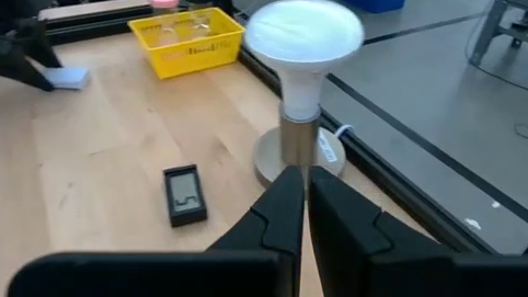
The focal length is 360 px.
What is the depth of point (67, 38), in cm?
60.9
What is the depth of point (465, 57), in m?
2.452
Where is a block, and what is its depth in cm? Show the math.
Position in the image: (67, 77)
Endpoints: (46, 78), (88, 78)
Size in the image = 88 - 46 = 42 px
Real size: about 5.7 cm
Depth = focal length * real size / size in the image = 360 * 5.7 / 42 = 48.9 cm
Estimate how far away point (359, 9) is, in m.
3.154
